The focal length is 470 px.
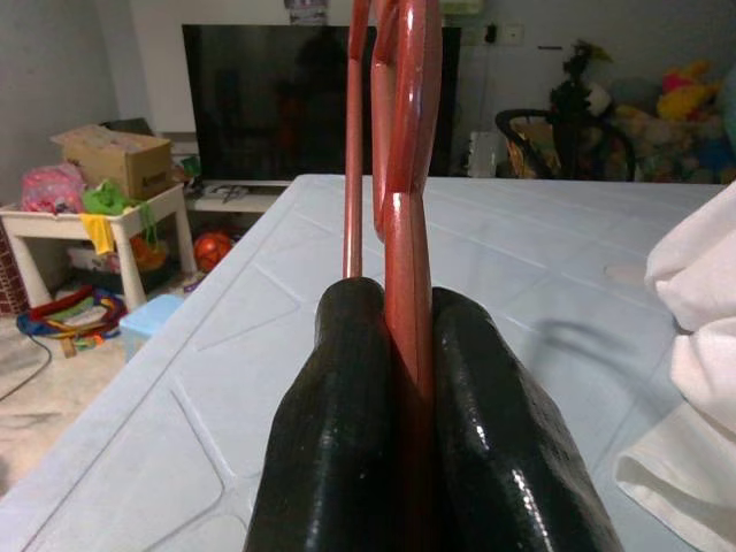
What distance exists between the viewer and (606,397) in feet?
0.923

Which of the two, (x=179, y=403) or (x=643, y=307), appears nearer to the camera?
(x=179, y=403)

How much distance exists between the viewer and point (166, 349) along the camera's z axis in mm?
315

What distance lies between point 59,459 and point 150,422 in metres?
0.042

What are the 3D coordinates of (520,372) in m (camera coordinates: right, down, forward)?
(0.021, 0.014, 0.066)

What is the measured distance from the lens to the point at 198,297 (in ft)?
1.270

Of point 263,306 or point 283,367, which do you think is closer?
point 283,367

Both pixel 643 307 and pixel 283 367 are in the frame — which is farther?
pixel 643 307

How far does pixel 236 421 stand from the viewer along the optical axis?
0.253m

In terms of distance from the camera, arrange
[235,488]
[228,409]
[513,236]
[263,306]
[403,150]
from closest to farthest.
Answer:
1. [403,150]
2. [235,488]
3. [228,409]
4. [263,306]
5. [513,236]

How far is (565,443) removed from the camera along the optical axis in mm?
61

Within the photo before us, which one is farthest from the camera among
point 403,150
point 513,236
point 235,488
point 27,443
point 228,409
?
point 27,443

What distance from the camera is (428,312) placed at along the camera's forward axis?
0.076m

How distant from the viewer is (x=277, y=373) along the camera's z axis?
29.4 cm

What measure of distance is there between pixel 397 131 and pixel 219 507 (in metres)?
0.189

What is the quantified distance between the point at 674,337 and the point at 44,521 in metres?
0.397

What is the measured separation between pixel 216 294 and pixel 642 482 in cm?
32.1

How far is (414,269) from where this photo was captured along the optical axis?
78 mm

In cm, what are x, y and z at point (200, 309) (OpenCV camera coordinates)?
(-13.7, 2.7, 36.6)

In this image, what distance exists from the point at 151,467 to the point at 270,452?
197 mm

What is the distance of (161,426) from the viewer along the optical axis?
0.248 m

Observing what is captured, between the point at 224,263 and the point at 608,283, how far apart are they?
1.191 feet

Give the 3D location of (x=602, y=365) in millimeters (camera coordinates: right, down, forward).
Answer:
(152, 60, 313)
